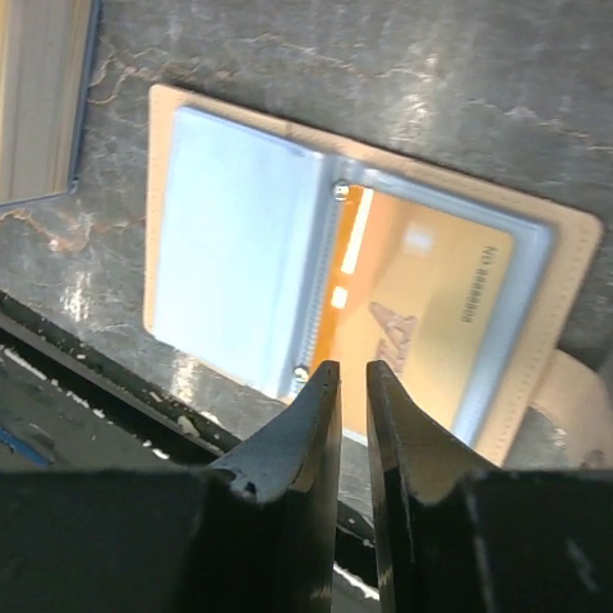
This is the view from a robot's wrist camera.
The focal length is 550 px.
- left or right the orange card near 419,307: right
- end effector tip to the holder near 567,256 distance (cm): 7
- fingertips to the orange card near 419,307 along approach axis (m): 0.03
